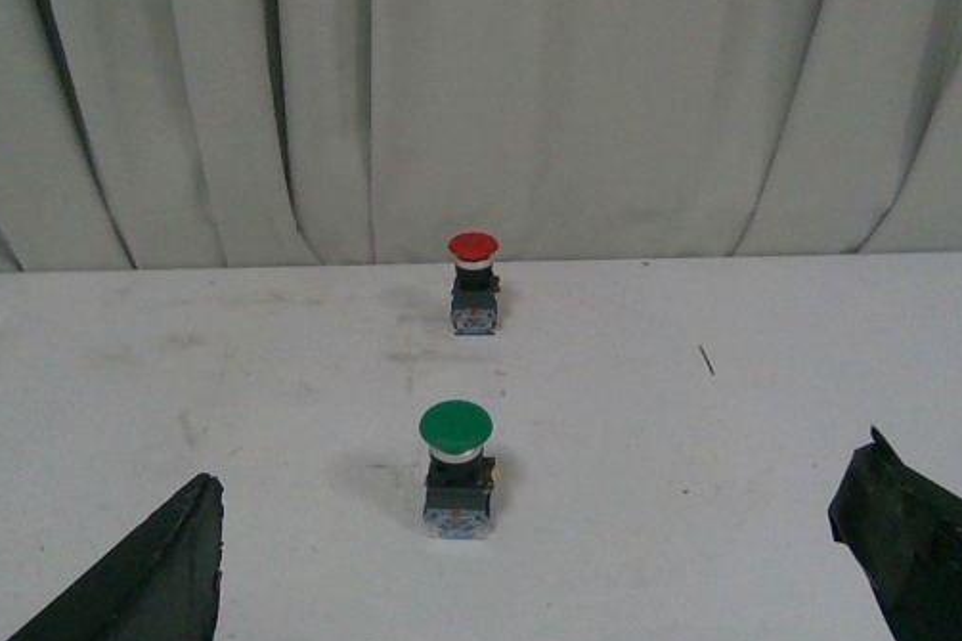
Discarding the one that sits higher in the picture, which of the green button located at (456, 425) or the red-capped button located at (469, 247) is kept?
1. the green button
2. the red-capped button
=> 1
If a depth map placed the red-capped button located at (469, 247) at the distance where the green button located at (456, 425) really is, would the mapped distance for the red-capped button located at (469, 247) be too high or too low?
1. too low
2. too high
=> 1
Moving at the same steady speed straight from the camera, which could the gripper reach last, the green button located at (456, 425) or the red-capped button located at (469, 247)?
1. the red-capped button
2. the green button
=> 1
